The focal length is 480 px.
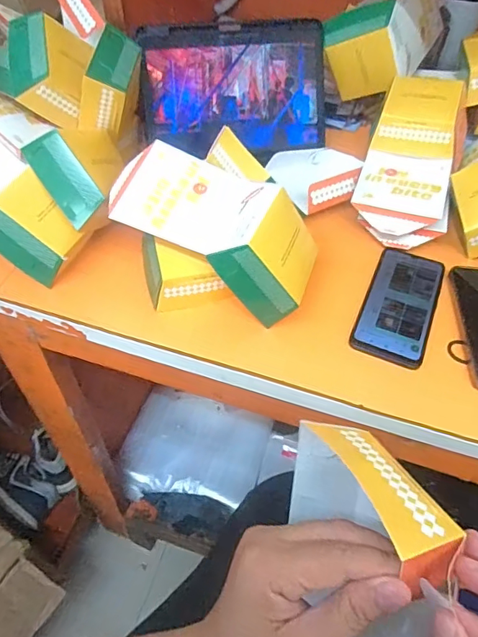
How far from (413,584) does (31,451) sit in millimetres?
1006

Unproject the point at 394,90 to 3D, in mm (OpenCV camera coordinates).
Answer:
(203, -297, 625)

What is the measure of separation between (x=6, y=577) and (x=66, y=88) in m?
0.782

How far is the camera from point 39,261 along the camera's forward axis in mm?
513

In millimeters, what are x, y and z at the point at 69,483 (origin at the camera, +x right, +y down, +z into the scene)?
(-371, 360, 1044)

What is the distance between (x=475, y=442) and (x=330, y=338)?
0.560 ft

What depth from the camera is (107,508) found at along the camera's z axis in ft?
3.328

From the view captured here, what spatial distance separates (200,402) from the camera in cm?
117.9

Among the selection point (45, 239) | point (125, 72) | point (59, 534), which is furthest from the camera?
point (59, 534)

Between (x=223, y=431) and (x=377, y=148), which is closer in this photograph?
(x=377, y=148)

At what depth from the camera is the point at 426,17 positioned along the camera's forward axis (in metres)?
0.684

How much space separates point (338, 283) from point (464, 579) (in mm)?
360

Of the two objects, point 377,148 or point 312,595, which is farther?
point 377,148

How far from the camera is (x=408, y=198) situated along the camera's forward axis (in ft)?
1.906

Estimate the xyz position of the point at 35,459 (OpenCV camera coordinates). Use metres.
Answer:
(-0.451, 0.312, 1.056)

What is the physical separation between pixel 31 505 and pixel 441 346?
0.920 m

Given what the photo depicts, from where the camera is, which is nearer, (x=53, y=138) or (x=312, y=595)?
(x=312, y=595)

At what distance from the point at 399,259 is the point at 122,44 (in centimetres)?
41.8

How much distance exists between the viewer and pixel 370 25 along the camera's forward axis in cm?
63.6

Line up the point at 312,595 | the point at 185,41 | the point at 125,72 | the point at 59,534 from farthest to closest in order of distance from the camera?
the point at 59,534, the point at 185,41, the point at 125,72, the point at 312,595

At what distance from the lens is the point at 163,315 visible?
526 millimetres

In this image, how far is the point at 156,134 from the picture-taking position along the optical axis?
0.657 metres

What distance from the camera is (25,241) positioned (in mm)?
505
